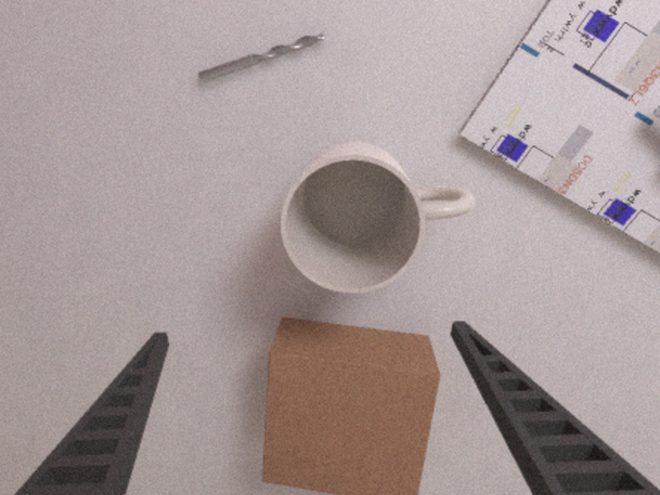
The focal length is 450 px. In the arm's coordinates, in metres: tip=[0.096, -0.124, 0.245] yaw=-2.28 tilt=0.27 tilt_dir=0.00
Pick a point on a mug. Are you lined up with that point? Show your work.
Mug: pixel (360, 217)
Going straight down, the gripper lands at: (337, 211)
Error right in the image ≈ 0.019 m
Error up in the image ≈ -0.005 m
Image right, in the arm's axes = (cos(yaw), sin(yaw)) = (cos(-2.28), sin(-2.28)) = (-0.651, -0.759)
Image up, in the arm's axes = (-sin(yaw), cos(yaw)) = (0.759, -0.651)
Move = error right * image right + error up * image up = 0.019 * (-0.651, -0.759) + (-0.005) * (0.759, -0.651) = (-0.016, -0.011) m
New position = tip + move = (0.096, -0.124) + (-0.016, -0.011) = (0.080, -0.135) m
Distance to move = sqrt((-0.016)^2 + (-0.011)^2) = 0.019 m
Lined up (within 0.02 m)? 0.019 < 0.02, so yes
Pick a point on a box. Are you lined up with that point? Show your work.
Box: pixel (350, 411)
Going straight down, the gripper lands at: (337, 211)
Error right in the image ≈ 0.013 m
Error up in the image ≈ -0.146 m
Image right, in the arm's axes = (cos(yaw), sin(yaw)) = (cos(-2.28), sin(-2.28)) = (-0.651, -0.759)
Image up, in the arm's axes = (-sin(yaw), cos(yaw)) = (0.759, -0.651)
Move = error right * image right + error up * image up = 0.013 * (-0.651, -0.759) + (-0.146) * (0.759, -0.651) = (-0.119, 0.085) m
New position = tip + move = (0.096, -0.124) + (-0.119, 0.085) = (-0.023, -0.039) m
Distance to move = sqrt((-0.119)^2 + 0.085^2) = 0.146 m
Lined up (within 0.02 m)? 0.146 >= 0.02, so no
